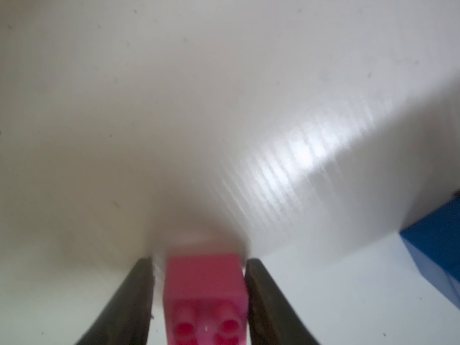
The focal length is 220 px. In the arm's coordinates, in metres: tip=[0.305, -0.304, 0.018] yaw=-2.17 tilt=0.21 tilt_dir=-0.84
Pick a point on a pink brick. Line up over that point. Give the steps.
Pink brick: at (203, 291)
Spot straight below the gripper: (199, 269)
Gap right in the picture ≈ 0.000 m
Gap up in the picture ≈ 0.006 m (as if seen from straight overhead; perspective puts the point's pixel below the landing spot)
Picture right, in the arm's axes = (cos(yaw), sin(yaw)) = (cos(-2.17), sin(-2.17)) = (-0.564, -0.826)
Picture up, in the arm's axes = (-sin(yaw), cos(yaw)) = (0.826, -0.564)
Move = gap right * picture right + gap up * picture up = 0.000 * (-0.564, -0.826) + 0.006 * (0.826, -0.564) = (0.005, -0.003) m
Goal = tip + move = (0.305, -0.304) + (0.005, -0.003) = (0.310, -0.307) m
Length of the move = sqrt(0.005^2 + (-0.003)^2) = 0.006 m
Lined up before moving (within 0.02 m)? 0.006 < 0.02, so yes
